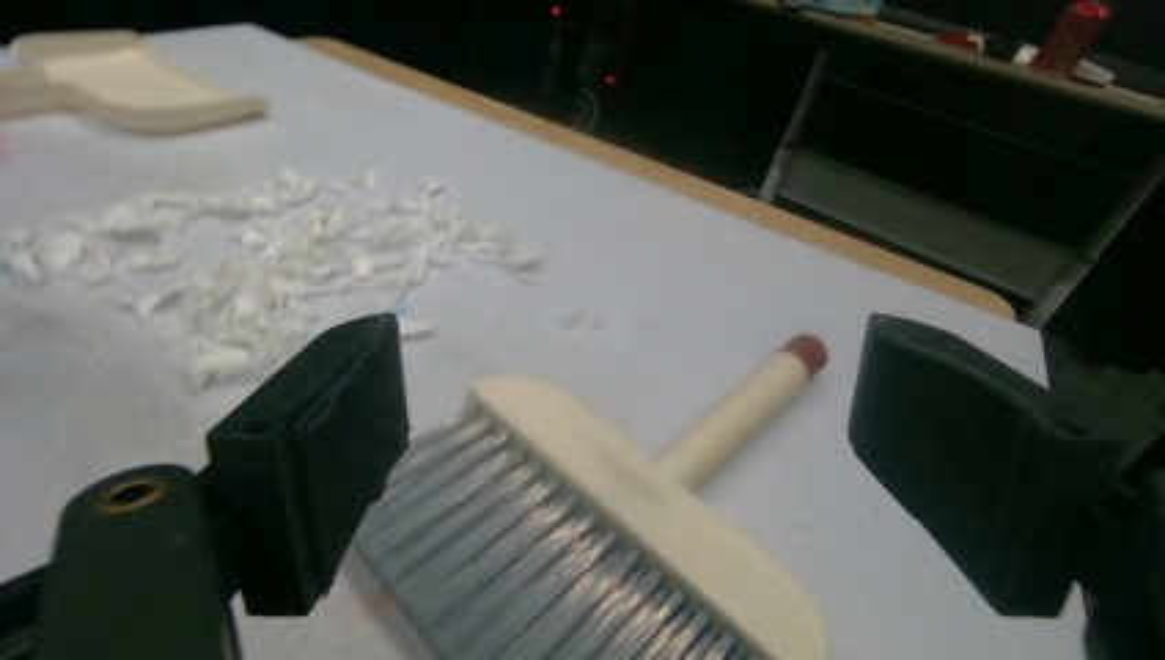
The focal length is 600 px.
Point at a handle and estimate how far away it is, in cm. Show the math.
Pixel: (726, 427)
Endpoints: (728, 391), (761, 428)
Apparent size = √((761 − 728)² + (428 − 391)²) = 50 px
Physical size ≈ 2.3 cm
Distance from the camera = focal length × physical size ÷ apparent size = 600 × 2.3 ÷ 50 = 27.6 cm
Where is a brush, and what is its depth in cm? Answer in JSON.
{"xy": [548, 551], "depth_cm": 20.4}
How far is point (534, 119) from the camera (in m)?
0.624
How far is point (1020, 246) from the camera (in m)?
1.472
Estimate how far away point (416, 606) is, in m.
0.184
